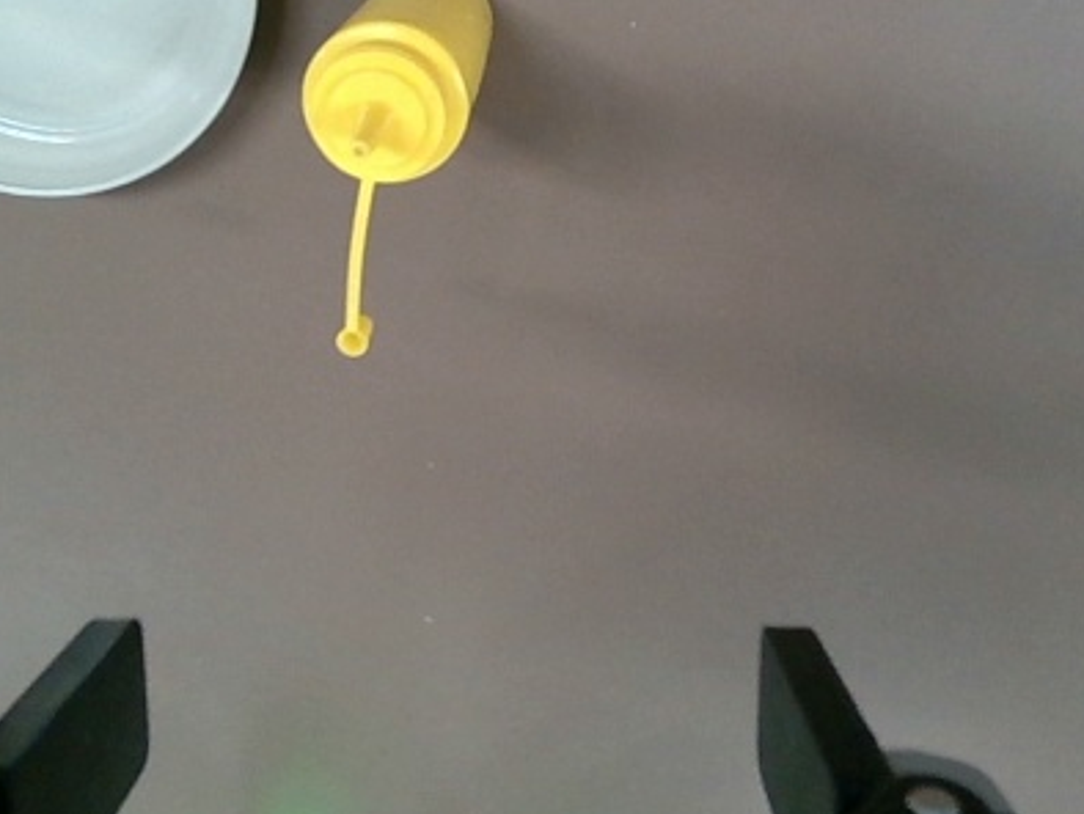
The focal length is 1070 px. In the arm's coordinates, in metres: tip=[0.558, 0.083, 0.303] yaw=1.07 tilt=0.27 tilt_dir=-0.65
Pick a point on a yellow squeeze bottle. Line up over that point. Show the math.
Yellow squeeze bottle: at (394, 81)
Going straight down, the gripper lands at: (527, 132)
Error right in the picture ~ -0.032 m
Error up in the picture ~ 0.053 m
Picture right, in the arm's axes = (cos(yaw), sin(yaw)) = (cos(1.07), sin(1.07)) = (0.480, 0.877)
Picture up, in the arm's axes = (-sin(yaw), cos(yaw)) = (-0.877, 0.480)
Move = error right * picture right + error up * picture up = -0.032 * (0.480, 0.877) + 0.053 * (-0.877, 0.480) = (-0.062, -0.003) m
Target = tip + move = (0.558, 0.083) + (-0.062, -0.003) = (0.496, 0.080) m
Length of the move = sqrt((-0.062)**2 + (-0.003)**2) = 0.062 m
Lined up already (within 0.02 m)? 0.062 >= 0.02, so no
